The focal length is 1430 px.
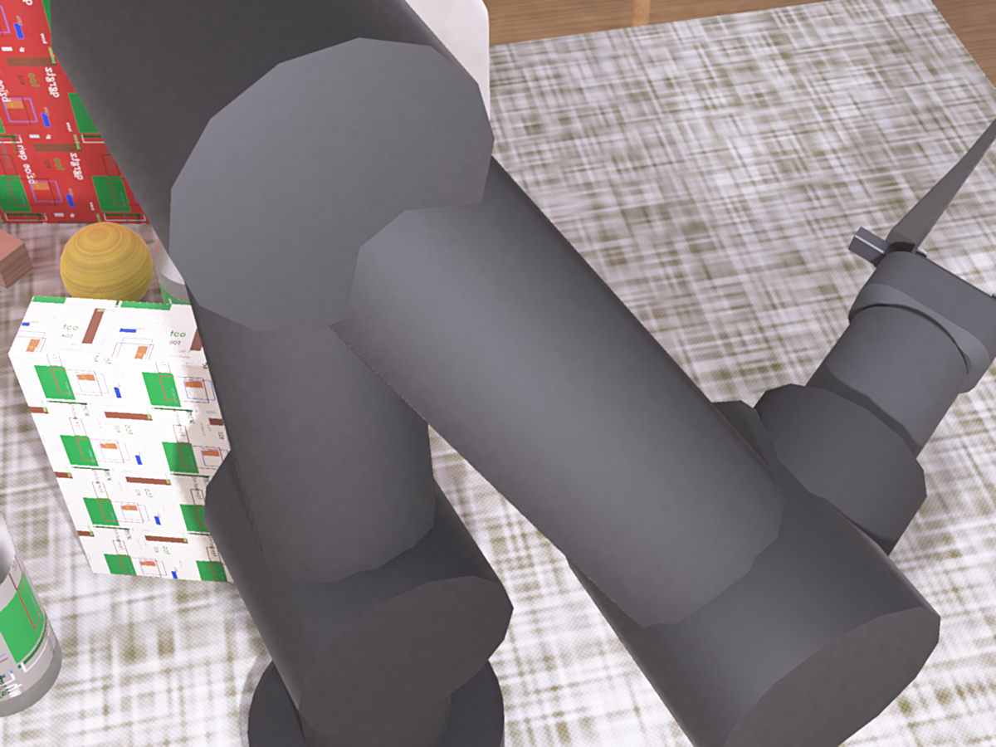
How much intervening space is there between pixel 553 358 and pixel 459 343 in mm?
30

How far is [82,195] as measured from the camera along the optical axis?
3.113 ft

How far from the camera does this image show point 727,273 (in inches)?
36.75

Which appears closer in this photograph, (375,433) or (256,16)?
(256,16)

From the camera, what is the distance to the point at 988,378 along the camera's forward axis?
87.2cm

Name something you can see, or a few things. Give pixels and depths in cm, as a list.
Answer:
- ball (106, 264): 87.2 cm

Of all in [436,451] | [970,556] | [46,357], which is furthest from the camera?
[436,451]

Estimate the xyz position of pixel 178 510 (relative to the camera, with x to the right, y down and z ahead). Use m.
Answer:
(-0.163, 0.070, 0.728)

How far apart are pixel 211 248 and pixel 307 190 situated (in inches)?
1.14

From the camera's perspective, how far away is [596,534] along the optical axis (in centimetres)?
45.6

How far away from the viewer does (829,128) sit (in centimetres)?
103.3

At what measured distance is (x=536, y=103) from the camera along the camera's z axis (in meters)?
1.054

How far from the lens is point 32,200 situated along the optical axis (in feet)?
3.125

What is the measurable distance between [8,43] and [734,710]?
0.626 meters

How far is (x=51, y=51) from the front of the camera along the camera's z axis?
863mm

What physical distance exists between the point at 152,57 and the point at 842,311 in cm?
62.8

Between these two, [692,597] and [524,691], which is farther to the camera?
[524,691]

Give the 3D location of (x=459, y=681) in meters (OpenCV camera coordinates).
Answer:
(-0.016, 0.129, 0.595)
